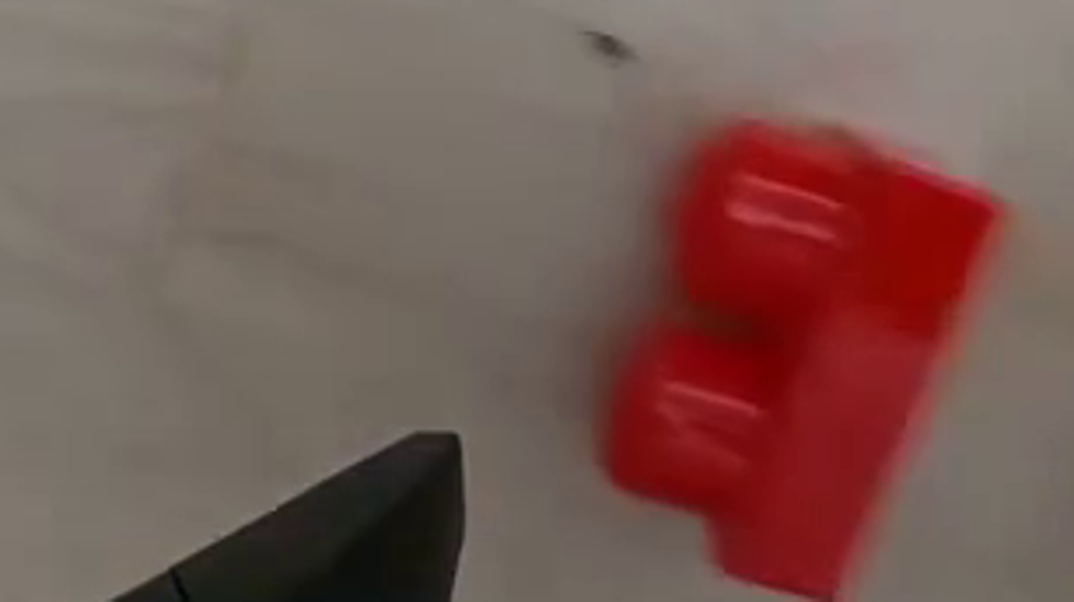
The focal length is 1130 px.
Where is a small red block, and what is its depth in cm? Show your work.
Position in the image: (792, 355)
Edge pixels: (706, 519), (863, 145)
Size in pixels = sqrt((863 - 706)**2 + (519 - 145)**2) = 406 px
Physical size ~ 5.9 cm
Depth = focal length * physical size / size in pixels = 1130 * 5.9 / 406 = 16.4 cm
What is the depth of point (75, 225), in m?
0.16
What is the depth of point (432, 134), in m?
0.17
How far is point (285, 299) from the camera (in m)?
0.17
